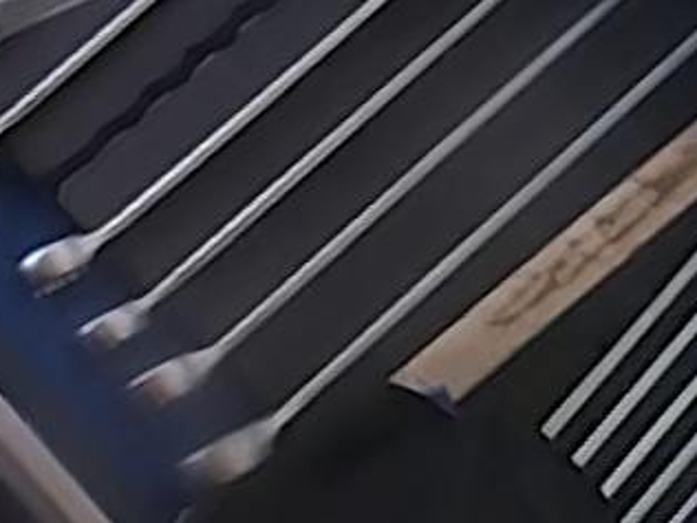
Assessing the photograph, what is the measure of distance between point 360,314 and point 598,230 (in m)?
0.09

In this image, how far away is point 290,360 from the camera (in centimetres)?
46.0

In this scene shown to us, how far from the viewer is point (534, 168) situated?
1.556ft

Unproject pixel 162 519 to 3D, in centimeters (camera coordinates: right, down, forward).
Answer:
(-6.5, 8.9, 44.1)

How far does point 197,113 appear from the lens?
1.547ft

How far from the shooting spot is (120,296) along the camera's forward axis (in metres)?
0.46

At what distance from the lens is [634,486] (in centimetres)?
47.5

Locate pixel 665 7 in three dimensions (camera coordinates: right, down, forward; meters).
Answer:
(0.116, -0.094, 0.486)

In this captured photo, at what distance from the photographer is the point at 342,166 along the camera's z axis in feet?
1.55

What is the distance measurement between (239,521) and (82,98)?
165mm

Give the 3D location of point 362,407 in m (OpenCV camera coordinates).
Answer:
(0.005, 0.051, 0.455)

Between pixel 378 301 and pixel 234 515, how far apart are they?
92 mm

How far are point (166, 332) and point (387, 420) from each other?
3.30 inches

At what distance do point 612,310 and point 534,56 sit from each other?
0.10 meters

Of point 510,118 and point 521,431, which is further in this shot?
point 510,118

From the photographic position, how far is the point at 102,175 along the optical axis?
0.47 meters

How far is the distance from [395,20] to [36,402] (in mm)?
194

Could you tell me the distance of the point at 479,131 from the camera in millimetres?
478

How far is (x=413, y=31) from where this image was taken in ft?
1.58
